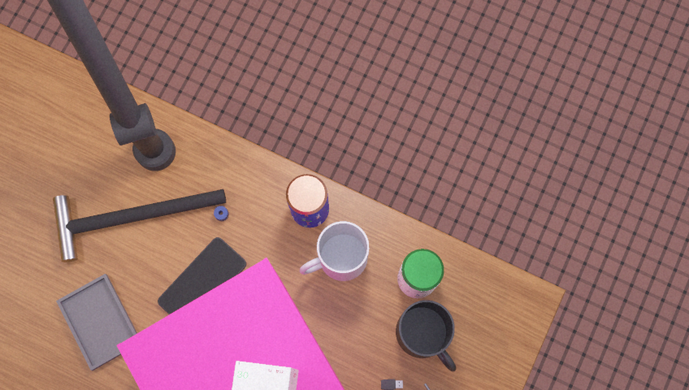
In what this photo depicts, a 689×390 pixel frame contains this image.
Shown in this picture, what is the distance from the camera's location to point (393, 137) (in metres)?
2.372

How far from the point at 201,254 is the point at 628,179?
1.362 meters

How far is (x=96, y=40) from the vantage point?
3.764 feet

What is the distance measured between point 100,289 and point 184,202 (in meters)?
0.202

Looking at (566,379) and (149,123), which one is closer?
(149,123)

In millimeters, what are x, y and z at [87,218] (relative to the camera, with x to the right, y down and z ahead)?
(-433, 39, 1445)

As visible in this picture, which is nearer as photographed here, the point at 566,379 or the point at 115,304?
the point at 115,304

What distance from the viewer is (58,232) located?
1439 millimetres

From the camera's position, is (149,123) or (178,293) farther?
(178,293)

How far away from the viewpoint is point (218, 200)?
1450 millimetres

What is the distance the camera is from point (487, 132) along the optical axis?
2.373 metres

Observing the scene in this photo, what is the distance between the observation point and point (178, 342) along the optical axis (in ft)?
3.919

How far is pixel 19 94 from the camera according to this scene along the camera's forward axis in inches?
59.74

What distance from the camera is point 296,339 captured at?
47.03 inches

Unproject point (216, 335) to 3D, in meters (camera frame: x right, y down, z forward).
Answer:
(-0.178, 0.197, 1.196)

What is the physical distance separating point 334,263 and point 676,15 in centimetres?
152.2

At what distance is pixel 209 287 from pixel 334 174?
0.961 meters
